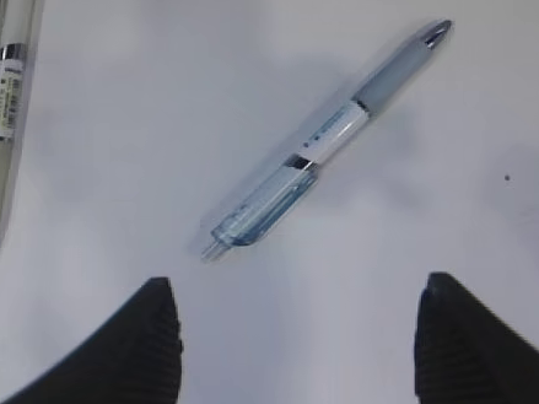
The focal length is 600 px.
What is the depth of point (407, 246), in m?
0.258
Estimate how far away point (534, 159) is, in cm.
26.1
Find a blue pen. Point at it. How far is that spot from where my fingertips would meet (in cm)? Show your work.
Where the fingertips would meet: pixel (294, 291), depth ≈ 12.1 cm
Blue pen: pixel (323, 140), depth ≈ 25.2 cm
Forward = object depth − fingertip depth = 25.2 − 12.1 = 13.1 cm
Right of the fingertips ≈ 1.1 cm
Down from the fingertips ≈ -3.6 cm
Total distance = √(forward² + right² + down²) = √(13.1² + 1.1² + (-3.6)²) = 13.6 cm
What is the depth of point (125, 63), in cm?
26.5
